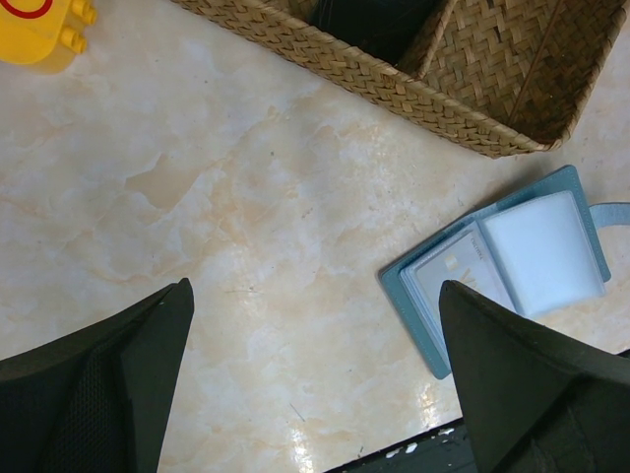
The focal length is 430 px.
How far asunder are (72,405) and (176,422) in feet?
0.787

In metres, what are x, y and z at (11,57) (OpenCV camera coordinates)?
(-0.146, -0.086, 0.201)

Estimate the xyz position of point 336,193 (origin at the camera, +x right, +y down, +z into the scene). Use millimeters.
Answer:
(14, -29, 284)

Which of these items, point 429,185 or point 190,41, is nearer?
point 190,41

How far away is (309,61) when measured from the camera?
0.240 m

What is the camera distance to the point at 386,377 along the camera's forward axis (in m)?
0.324

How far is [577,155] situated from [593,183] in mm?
29

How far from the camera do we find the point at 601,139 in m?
0.327

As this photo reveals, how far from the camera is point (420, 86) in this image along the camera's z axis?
219 millimetres

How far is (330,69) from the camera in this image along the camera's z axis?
23.7 cm

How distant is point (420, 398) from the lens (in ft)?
1.103

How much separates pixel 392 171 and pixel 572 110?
11.1cm

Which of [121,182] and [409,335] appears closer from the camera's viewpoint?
[121,182]

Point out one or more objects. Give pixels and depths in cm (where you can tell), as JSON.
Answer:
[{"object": "grey card", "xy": [455, 271]}, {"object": "card holder", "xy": [520, 251], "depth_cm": 30.5}]

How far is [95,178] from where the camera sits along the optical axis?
0.247 metres

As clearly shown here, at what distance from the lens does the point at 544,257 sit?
0.303m

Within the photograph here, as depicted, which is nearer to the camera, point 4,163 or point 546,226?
point 4,163

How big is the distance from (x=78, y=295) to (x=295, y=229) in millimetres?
140
